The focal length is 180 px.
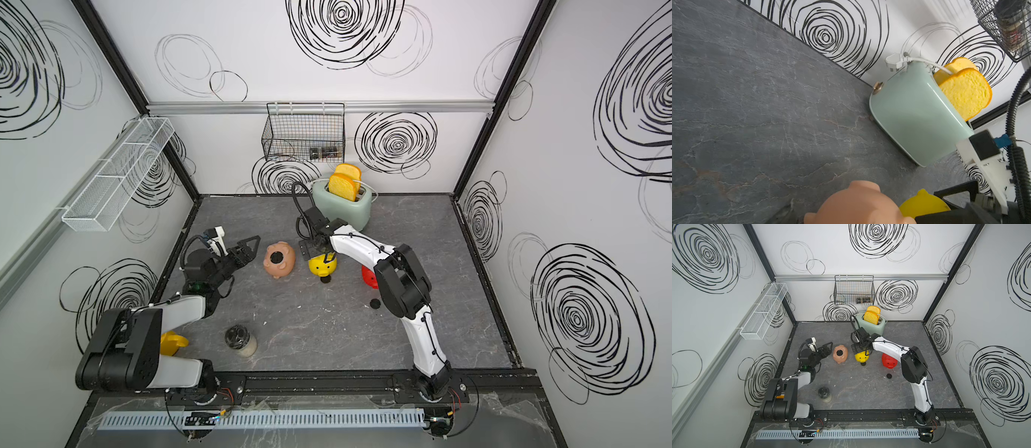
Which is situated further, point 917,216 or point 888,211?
point 917,216

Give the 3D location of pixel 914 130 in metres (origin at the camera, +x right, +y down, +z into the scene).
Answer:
(0.144, 0.040, 0.389)

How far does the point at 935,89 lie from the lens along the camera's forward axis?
13.37 inches

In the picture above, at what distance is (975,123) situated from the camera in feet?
2.562

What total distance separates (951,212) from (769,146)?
0.770 ft

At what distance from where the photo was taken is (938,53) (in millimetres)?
513

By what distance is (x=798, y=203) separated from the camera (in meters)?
0.232

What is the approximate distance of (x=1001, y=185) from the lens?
0.193 metres

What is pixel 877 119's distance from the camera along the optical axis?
408 mm

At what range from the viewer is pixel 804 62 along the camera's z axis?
38.0cm

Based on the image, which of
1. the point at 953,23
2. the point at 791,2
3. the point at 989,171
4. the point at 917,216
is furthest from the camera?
the point at 953,23

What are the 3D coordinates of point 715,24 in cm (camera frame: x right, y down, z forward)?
(-19.3, -11.9, 29.2)

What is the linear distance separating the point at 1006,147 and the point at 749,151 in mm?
296

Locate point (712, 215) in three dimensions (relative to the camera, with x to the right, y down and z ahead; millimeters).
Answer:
(-120, 86, 183)

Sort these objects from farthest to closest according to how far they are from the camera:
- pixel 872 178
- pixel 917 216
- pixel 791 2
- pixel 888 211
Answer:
pixel 791 2, pixel 872 178, pixel 917 216, pixel 888 211

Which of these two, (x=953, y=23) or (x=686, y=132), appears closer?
(x=686, y=132)

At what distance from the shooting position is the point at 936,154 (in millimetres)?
409

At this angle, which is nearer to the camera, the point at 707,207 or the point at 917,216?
the point at 707,207

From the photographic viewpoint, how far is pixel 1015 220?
17.8 centimetres

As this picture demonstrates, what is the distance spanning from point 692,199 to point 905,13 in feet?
1.558

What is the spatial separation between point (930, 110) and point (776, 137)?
0.284 metres

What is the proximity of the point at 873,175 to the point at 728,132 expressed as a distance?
230 mm

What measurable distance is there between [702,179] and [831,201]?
12.1cm
